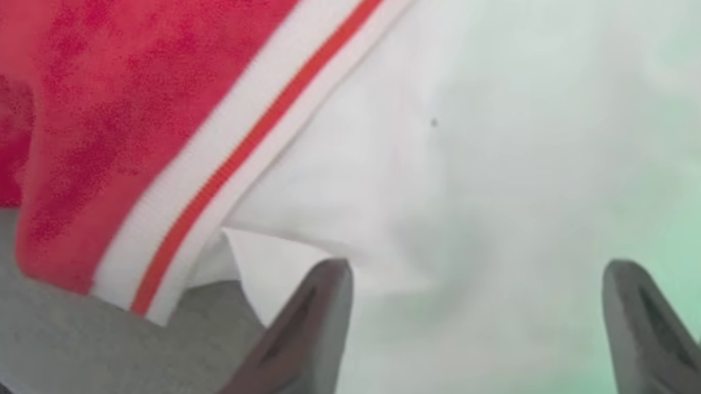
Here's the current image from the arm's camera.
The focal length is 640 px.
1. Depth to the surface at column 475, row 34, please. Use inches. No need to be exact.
5 in
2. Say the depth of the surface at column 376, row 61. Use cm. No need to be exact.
14 cm
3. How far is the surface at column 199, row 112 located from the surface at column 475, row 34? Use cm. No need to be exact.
6 cm
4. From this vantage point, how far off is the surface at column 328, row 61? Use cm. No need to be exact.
14 cm
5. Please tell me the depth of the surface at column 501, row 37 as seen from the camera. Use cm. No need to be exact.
13 cm
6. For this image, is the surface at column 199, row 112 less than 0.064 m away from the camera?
no
